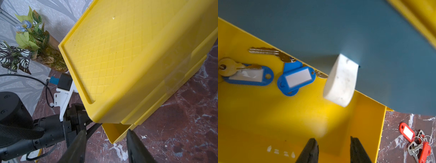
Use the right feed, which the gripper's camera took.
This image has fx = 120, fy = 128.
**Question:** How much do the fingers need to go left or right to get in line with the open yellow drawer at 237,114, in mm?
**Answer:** Roughly 100 mm left for the open yellow drawer at 237,114.

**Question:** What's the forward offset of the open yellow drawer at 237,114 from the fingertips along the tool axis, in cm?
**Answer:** About 3.3 cm.

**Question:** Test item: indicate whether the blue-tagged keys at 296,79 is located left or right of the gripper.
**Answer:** Pretty sure it's left.

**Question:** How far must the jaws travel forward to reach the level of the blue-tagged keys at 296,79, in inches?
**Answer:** Around 2.8 in to go.

